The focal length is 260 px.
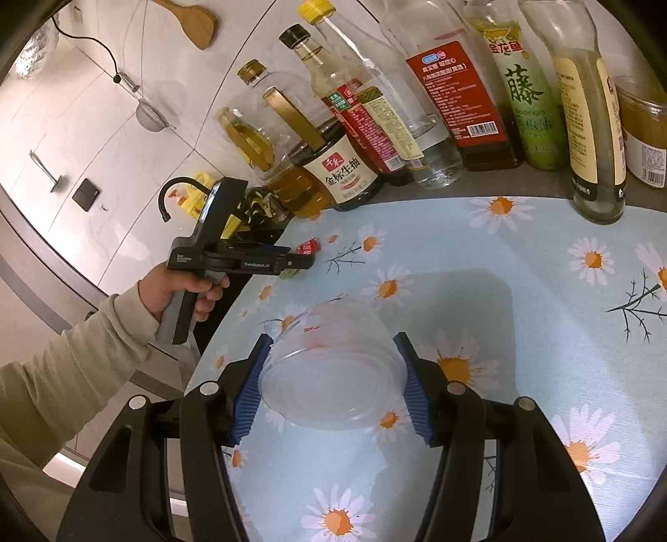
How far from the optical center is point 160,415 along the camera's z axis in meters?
0.061

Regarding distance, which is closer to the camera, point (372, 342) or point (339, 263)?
point (372, 342)

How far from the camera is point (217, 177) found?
0.850 metres

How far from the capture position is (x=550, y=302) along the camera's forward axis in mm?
126

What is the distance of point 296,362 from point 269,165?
383 mm

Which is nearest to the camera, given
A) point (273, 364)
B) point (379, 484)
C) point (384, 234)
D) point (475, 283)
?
point (273, 364)

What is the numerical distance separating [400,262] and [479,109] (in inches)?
7.02

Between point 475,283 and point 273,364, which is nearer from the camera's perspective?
point 273,364

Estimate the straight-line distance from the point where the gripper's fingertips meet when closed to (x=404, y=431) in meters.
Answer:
0.088

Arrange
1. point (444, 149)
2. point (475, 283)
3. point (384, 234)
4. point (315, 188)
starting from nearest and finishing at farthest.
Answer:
point (475, 283), point (444, 149), point (384, 234), point (315, 188)

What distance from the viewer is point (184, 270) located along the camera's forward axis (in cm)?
26.5

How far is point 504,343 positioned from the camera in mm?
138

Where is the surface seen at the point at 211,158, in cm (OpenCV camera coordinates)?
(-42.3, -42.2, 77.5)

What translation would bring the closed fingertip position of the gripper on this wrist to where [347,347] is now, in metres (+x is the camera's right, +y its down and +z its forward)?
(0.005, -0.012, -0.041)

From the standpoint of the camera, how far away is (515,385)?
0.118m

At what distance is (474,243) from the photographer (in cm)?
20.0

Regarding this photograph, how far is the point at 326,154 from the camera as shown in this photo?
31.1 centimetres

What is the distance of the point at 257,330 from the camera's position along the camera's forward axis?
1.162 ft

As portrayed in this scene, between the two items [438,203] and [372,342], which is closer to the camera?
[372,342]

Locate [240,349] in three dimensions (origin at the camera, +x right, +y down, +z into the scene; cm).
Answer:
(-13.5, 10.8, 35.7)

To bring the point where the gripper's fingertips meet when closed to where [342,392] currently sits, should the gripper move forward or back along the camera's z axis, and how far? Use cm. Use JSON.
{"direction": "back", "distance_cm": 3.3}

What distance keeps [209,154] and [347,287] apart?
2.560 feet

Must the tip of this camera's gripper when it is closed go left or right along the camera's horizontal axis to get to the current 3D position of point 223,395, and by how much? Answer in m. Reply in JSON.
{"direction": "left", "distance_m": 0.036}

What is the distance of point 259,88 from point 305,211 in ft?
0.791

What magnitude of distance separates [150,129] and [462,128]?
897mm

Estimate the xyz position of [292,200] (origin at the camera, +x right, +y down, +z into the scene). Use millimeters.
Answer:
(-70, -139, 449)

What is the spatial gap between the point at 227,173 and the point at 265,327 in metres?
0.712
